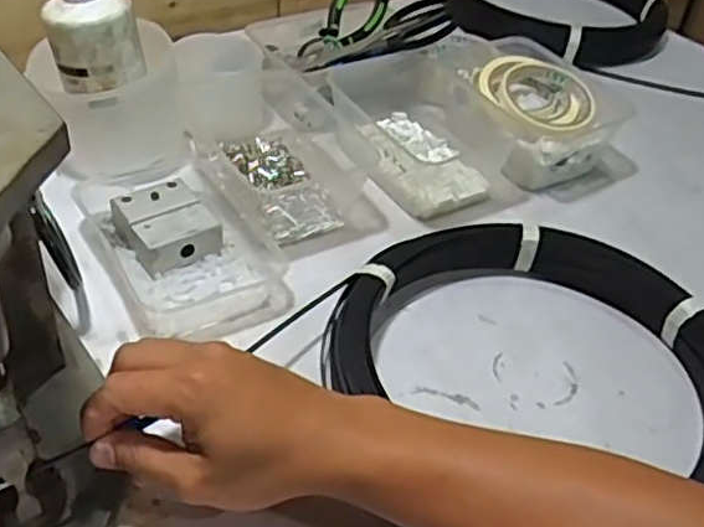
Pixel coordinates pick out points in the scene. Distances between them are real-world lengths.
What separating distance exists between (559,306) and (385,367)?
0.507 ft

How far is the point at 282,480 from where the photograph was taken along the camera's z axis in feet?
1.21

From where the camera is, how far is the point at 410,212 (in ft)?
2.22

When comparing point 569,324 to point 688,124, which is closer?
point 569,324

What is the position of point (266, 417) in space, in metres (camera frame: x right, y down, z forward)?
(-0.042, 0.076, 0.371)

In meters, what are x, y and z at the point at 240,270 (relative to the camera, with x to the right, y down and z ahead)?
(-0.088, 0.006, 0.593)

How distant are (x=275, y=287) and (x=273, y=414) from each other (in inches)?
8.74

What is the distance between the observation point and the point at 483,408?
0.51m

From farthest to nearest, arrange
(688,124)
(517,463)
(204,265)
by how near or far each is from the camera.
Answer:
1. (688,124)
2. (204,265)
3. (517,463)

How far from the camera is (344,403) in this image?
0.40 m

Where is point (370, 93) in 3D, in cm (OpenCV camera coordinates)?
(1.9, -17.5, 78.4)

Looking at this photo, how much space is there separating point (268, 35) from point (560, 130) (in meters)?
0.33

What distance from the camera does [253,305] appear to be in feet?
1.85

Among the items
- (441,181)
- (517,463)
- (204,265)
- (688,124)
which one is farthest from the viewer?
(688,124)

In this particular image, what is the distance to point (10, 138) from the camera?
0.31 meters

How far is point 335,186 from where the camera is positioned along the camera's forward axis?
683 millimetres

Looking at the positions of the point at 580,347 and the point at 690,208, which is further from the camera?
the point at 690,208

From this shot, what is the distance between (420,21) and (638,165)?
0.26 m

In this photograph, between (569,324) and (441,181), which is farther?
(441,181)

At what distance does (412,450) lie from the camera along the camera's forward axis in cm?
37.2

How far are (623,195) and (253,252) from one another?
367 mm

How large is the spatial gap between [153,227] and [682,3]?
140.8cm

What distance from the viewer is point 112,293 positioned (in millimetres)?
562
